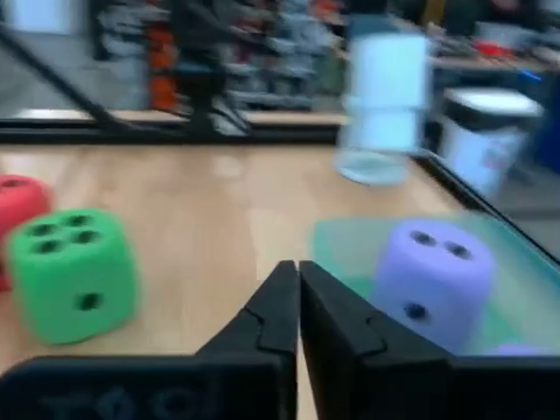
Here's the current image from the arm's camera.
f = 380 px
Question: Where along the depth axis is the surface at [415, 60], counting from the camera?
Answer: 19.2 in

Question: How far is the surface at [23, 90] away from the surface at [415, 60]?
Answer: 126.0 in

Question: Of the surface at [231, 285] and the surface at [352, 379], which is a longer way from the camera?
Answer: the surface at [231, 285]

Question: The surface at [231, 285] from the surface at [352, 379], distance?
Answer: 12.0 in

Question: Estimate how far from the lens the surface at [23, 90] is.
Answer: 109.1 in

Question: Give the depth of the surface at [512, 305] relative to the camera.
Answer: 13.8 in

